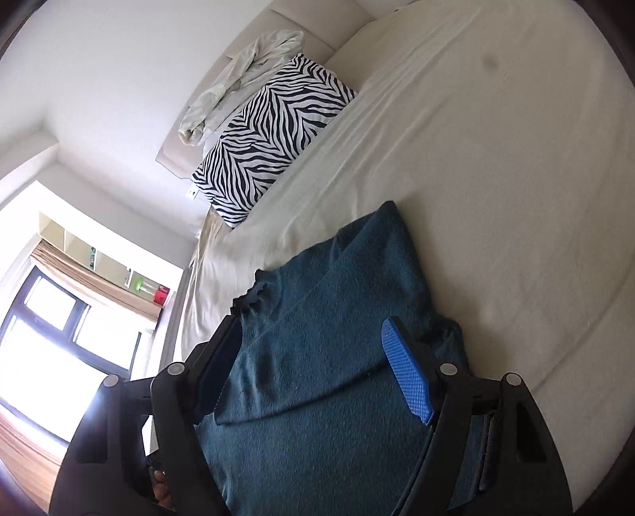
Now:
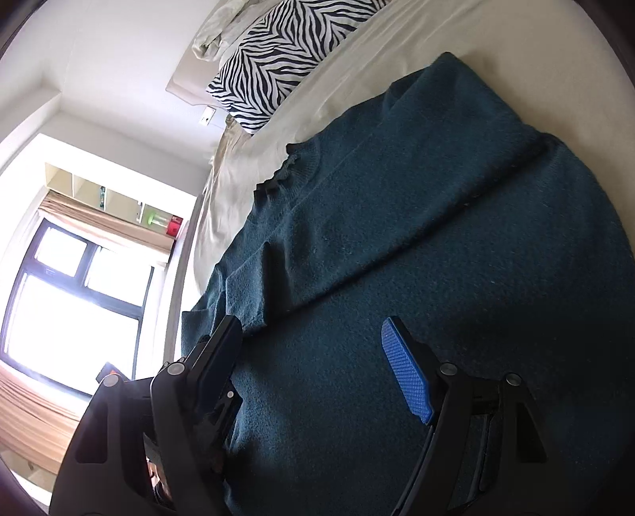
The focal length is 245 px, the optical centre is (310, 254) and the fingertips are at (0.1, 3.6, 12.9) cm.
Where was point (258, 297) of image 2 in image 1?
[235, 401]
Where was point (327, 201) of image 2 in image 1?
[284, 339]
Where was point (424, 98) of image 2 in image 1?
[359, 260]
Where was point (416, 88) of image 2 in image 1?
[356, 246]
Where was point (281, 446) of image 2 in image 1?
[256, 508]
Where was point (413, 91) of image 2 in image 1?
[353, 248]
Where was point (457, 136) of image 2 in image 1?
[377, 311]
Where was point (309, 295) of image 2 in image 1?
[271, 411]
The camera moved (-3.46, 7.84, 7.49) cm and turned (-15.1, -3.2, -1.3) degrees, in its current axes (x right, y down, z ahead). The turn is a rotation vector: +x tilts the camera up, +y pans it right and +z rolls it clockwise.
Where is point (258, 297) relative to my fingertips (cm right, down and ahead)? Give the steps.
Match in image 1: (235, 401)
Lens distortion: too large to triangulate
Depth by eye ≈ 25.7 cm
Right of the camera = (x - centre x) × depth / focal length = (258 - 310) × 25.7 / 245 = -5.5 cm
Down from the camera = (y - centre y) × depth / focal length = (297 - 254) × 25.7 / 245 = 4.5 cm
From the fingertips = (right, down, depth) - fingertips = (-5.5, 4.5, 25.7) - (0.1, 3.6, 12.9) = (-5.6, 0.9, 12.8) cm
Between the fingers? no
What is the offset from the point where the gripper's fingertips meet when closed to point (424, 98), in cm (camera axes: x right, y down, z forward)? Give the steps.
Match in image 1: (359, 260)
Lens distortion: too large to triangulate
Depth by eye ≈ 16.7 cm
Right of the camera ≈ 10.1 cm
Down from the camera ≈ -13.8 cm
From the fingertips = (right, down, depth) - fingertips = (10.1, -13.8, 16.7) - (0.1, 3.6, 12.9) = (10.0, -17.4, 3.8) cm
Between the fingers? no
